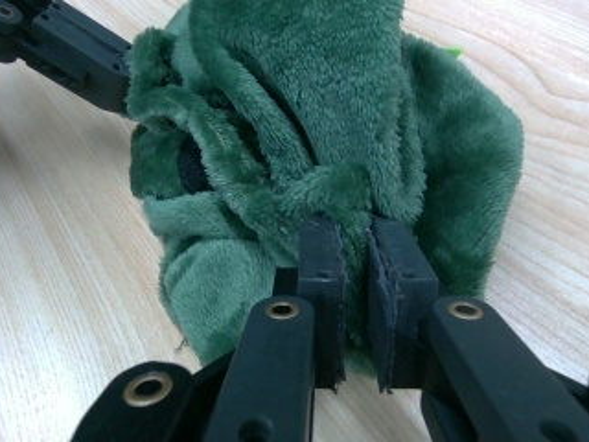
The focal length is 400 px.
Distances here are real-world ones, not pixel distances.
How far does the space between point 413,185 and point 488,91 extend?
0.05 meters

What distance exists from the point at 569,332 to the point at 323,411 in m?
0.08

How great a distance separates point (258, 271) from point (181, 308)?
0.02 m

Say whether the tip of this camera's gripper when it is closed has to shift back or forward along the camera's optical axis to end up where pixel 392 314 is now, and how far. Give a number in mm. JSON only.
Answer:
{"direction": "back", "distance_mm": 39}

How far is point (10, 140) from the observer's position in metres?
0.23

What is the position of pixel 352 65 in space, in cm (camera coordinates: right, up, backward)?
(1.3, 3.3, -8.5)

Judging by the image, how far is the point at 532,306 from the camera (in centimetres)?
12.2

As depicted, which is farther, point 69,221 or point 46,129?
point 46,129

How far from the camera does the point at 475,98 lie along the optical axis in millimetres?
120

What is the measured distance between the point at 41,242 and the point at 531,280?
0.20 m

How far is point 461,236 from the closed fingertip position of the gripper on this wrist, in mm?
37

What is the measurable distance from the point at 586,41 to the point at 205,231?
182 millimetres

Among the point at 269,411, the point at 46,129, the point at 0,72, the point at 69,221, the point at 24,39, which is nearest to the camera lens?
the point at 269,411

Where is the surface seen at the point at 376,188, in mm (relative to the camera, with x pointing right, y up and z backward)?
(20, 8, -95)

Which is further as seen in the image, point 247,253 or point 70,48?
point 70,48

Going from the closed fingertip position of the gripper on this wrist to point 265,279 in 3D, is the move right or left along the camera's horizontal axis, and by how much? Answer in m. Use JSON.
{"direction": "left", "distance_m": 0.021}

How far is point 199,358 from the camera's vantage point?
0.10 metres

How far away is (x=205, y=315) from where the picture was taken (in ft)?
0.32

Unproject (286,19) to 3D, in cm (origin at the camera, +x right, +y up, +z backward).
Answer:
(-0.2, 4.4, -8.7)

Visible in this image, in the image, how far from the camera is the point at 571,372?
0.362ft

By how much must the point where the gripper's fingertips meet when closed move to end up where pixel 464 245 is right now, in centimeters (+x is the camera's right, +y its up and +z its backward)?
(3.7, -0.1, -0.6)

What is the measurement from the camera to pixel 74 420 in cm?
14.0

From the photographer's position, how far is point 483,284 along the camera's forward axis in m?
0.12

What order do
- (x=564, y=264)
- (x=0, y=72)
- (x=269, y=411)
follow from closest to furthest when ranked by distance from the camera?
(x=269, y=411)
(x=564, y=264)
(x=0, y=72)

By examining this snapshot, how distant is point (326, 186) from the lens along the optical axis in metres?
0.10

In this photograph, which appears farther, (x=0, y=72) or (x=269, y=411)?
(x=0, y=72)

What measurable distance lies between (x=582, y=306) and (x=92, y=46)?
194mm
